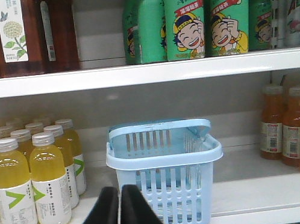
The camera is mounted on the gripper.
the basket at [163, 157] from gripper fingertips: 35.7 centimetres
